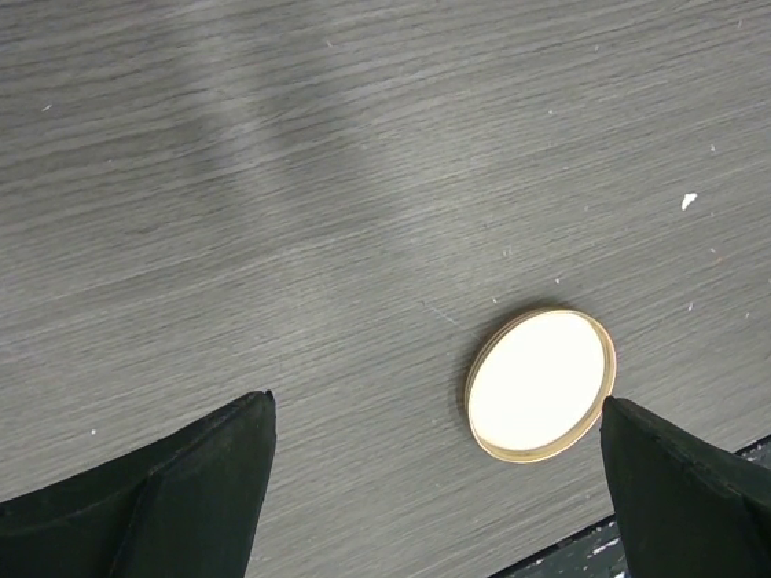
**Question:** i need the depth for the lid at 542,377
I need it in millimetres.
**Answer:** about 303mm

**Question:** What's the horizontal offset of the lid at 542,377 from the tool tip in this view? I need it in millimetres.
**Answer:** right by 51mm

